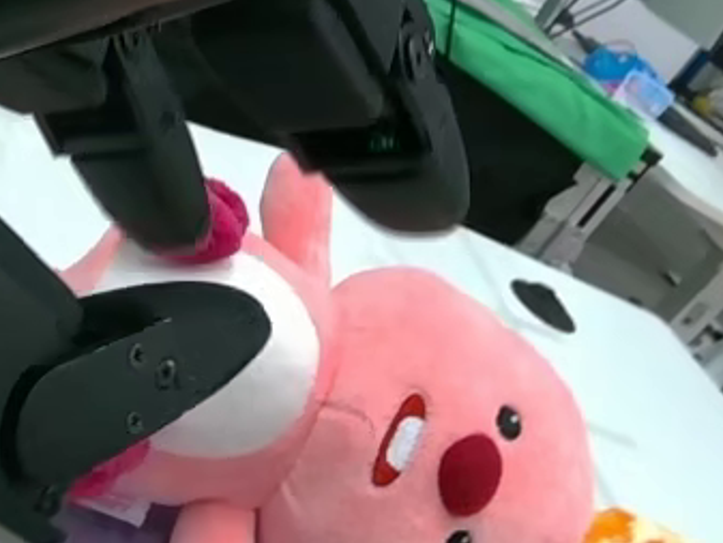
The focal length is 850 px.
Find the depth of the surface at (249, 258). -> Maybe 10.0 inches.
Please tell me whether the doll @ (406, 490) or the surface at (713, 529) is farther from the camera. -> The surface at (713, 529) is deeper.
